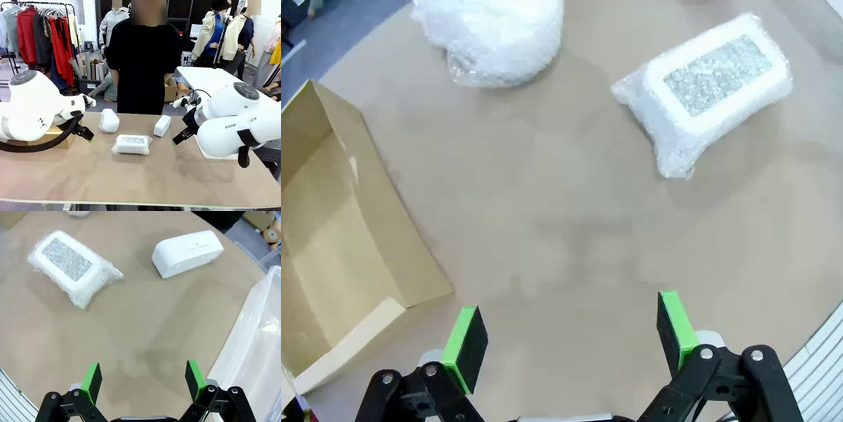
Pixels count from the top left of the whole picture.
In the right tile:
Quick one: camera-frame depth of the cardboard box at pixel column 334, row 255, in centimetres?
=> approx. 28 centimetres
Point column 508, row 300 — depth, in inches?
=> approx. 11 inches
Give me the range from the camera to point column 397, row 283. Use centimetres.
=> approx. 19 centimetres
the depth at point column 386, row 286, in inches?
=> approx. 11 inches
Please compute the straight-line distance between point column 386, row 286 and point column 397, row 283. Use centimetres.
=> approx. 10 centimetres
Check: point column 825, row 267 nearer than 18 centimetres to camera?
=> no
